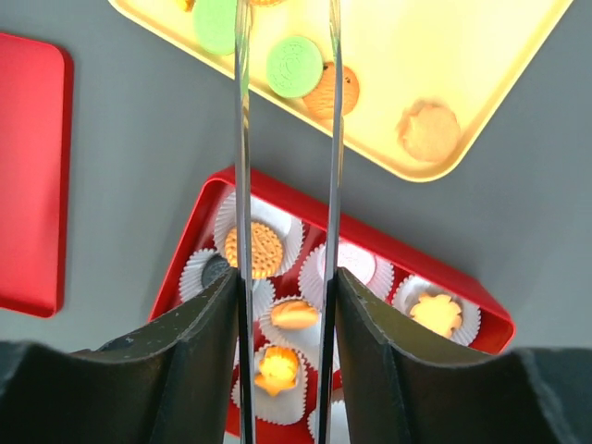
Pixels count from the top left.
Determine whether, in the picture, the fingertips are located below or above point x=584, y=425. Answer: In the picture, the fingertips are above point x=584, y=425.
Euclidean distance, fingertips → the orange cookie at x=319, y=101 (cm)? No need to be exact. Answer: approx 17 cm
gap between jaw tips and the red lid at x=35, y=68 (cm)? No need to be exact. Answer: About 29 cm.
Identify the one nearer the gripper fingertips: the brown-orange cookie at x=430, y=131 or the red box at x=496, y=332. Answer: That would be the brown-orange cookie.
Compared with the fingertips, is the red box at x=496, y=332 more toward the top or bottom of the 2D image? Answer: The red box at x=496, y=332 is closer to the bottom edge than the fingertips.
